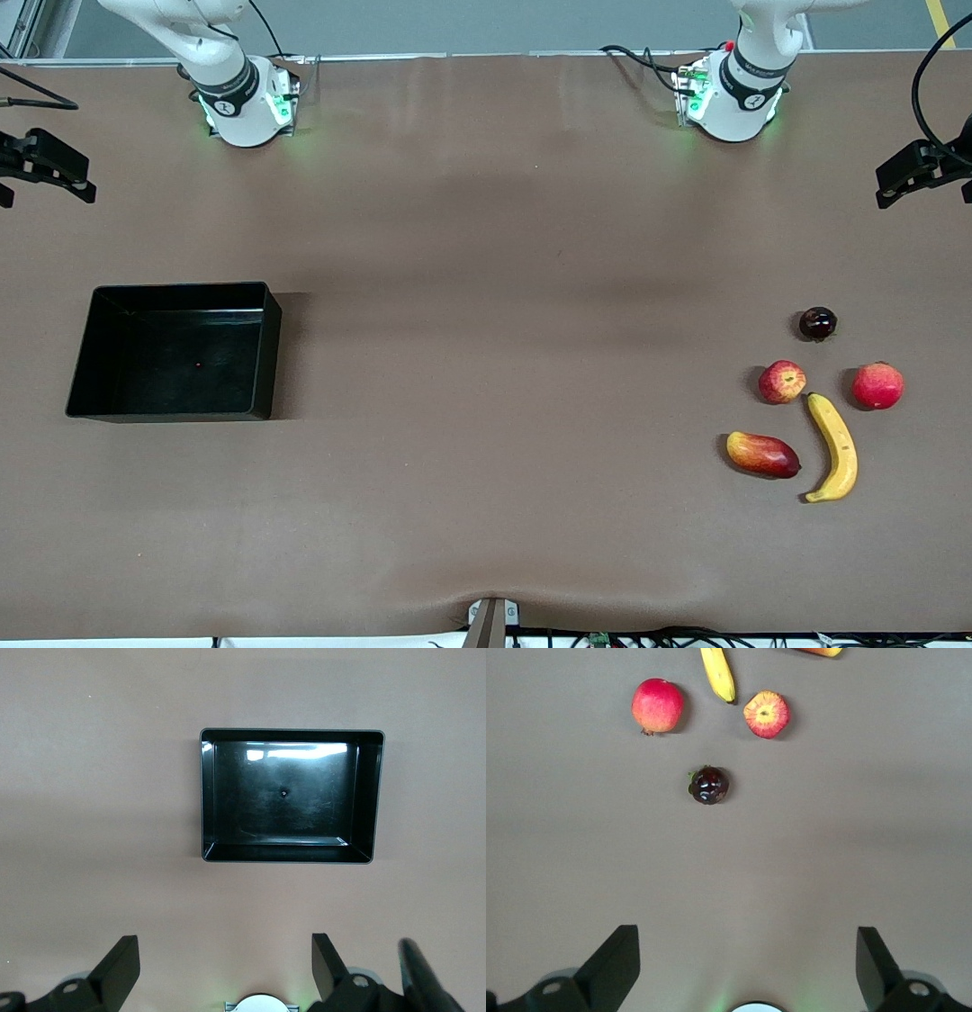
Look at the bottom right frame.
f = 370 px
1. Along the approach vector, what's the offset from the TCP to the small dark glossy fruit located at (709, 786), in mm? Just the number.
416
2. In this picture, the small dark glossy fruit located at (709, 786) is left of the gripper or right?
left
